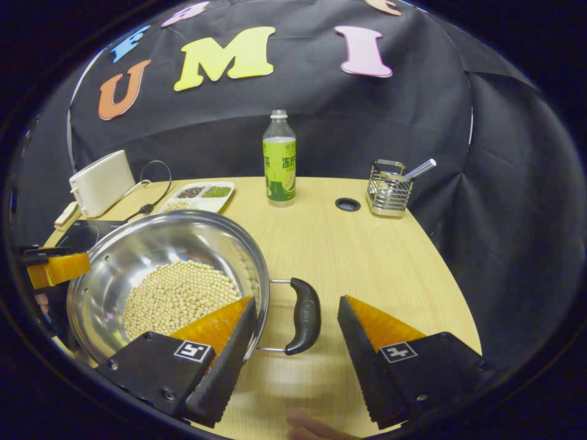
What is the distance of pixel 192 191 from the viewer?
0.442 m

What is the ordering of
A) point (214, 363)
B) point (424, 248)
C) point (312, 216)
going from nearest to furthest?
1. point (214, 363)
2. point (424, 248)
3. point (312, 216)

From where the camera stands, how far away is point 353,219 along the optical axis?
36.6 centimetres

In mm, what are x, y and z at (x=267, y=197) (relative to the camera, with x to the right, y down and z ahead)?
(-55, -55, 412)

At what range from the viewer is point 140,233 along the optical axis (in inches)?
8.82

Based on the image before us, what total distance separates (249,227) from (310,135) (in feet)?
1.380

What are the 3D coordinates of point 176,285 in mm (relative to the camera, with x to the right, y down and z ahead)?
(-153, 95, 211)

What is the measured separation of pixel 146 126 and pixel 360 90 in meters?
0.783

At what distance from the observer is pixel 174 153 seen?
0.597 m

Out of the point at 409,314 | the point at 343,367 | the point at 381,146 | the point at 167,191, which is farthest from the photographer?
the point at 381,146

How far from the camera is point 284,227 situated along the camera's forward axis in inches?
13.76

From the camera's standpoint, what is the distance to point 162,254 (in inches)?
9.47

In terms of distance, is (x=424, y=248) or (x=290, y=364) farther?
(x=424, y=248)

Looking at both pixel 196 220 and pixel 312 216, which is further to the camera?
pixel 312 216

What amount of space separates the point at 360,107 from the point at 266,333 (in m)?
0.690

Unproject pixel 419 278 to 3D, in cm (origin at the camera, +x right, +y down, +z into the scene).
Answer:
(18.5, 9.7, 23.4)

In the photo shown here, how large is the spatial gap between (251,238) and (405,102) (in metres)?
0.693

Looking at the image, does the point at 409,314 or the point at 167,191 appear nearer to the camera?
the point at 409,314

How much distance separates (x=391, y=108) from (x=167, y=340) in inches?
29.99

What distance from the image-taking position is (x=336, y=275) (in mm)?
253

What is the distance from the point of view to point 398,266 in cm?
26.0

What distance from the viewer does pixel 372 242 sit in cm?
30.8

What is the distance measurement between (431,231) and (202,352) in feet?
3.272
